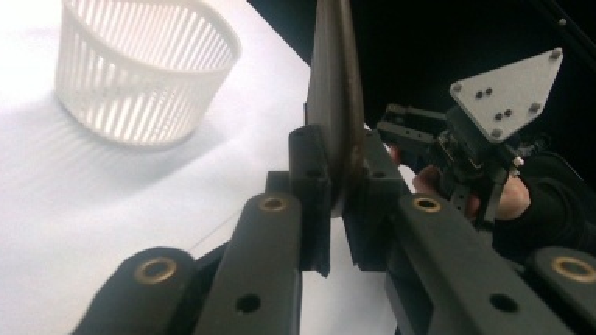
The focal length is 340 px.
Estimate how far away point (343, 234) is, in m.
0.390
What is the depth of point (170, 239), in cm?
26.3
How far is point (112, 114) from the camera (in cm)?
25.5
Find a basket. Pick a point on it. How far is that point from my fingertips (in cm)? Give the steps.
Where the fingertips would meet: pixel (323, 172), depth ≈ 10.8 cm
Basket: pixel (145, 70), depth ≈ 22.3 cm
Forward = object depth - fingertip depth = 22.3 - 10.8 = 11.5 cm
Right of the fingertips ≈ -11.3 cm
Down from the fingertips ≈ -7.3 cm
Distance = √(forward² + right² + down²) = √(11.5² + (-11.3)² + (-7.3)²) = 17.7 cm
